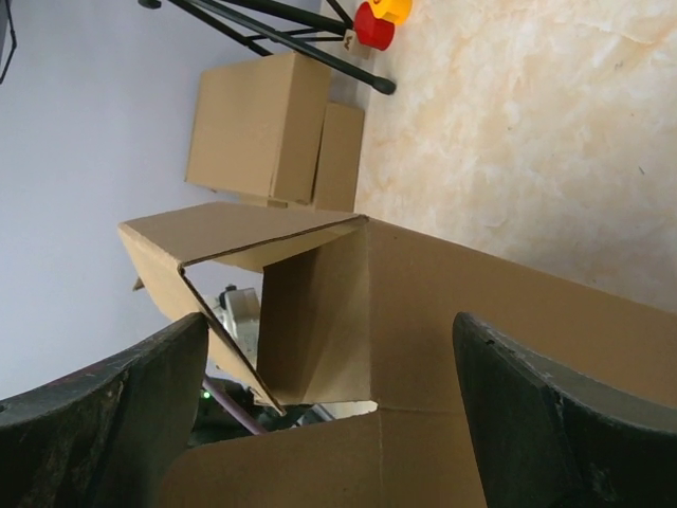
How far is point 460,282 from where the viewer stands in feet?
0.563

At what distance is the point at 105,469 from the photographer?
8.1 cm

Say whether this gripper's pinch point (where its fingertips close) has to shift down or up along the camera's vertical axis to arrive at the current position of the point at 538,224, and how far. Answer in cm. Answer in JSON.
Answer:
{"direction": "up", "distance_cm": 4.6}

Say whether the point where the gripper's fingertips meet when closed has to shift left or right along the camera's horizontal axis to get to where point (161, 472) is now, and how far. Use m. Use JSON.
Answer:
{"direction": "left", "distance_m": 0.039}

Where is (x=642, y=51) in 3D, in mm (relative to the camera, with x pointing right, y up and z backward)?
(217, 144, -321)

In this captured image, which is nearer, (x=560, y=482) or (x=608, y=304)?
(x=560, y=482)

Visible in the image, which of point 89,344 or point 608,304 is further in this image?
point 89,344

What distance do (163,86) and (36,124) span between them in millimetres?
191

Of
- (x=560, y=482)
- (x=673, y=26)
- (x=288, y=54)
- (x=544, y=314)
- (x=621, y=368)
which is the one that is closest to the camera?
(x=560, y=482)

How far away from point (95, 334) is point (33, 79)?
0.392 meters

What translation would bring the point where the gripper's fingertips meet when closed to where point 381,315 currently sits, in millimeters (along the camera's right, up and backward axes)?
(16, 1, 1)

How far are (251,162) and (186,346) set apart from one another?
519mm

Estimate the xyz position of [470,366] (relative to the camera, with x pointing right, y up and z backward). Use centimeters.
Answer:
(3.7, -3.2, -12.8)

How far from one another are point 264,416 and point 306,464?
0.338m

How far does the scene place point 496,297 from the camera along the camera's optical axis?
179 mm

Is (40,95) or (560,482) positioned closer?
(560,482)

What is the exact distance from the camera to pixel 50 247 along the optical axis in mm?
690

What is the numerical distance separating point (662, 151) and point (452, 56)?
0.255 metres

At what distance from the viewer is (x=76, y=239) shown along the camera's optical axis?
0.707 meters

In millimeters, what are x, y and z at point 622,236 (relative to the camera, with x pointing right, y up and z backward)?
(206, 13, -326)

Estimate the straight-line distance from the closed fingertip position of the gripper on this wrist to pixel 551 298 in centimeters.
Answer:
11.0

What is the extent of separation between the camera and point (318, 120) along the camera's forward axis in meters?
0.600

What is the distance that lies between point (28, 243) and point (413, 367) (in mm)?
717

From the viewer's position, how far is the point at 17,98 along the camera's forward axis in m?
0.641

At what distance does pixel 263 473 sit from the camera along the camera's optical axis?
0.118 metres

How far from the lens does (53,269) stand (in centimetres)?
69.7

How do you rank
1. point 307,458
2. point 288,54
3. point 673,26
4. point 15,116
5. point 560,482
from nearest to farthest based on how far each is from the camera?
point 560,482
point 307,458
point 673,26
point 288,54
point 15,116
